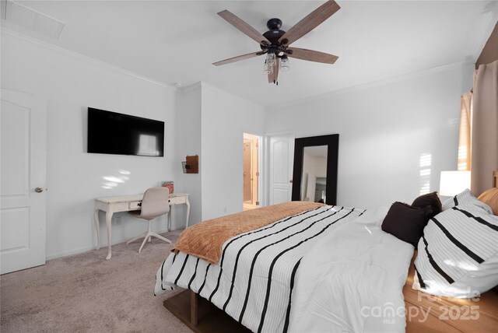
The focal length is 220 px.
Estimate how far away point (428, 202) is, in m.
1.746
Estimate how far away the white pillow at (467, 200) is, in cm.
164.7
